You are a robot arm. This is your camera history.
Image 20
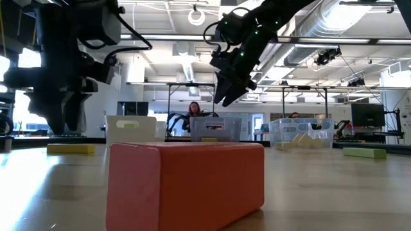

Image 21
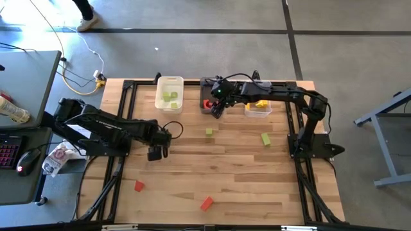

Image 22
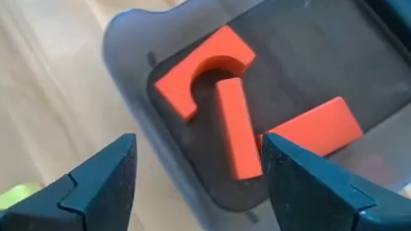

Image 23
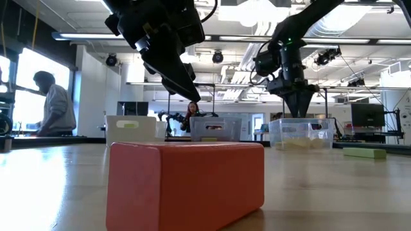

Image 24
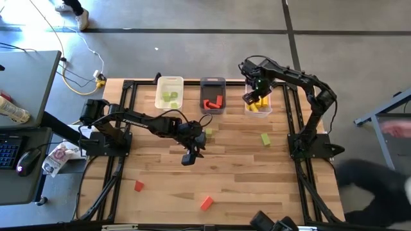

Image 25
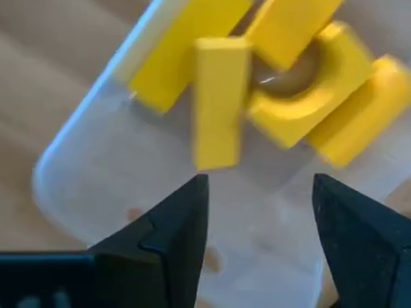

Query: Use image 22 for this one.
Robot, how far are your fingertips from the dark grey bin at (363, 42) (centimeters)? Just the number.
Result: 19.1
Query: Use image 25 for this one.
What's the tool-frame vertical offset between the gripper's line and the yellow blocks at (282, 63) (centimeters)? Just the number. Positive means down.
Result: -3.1
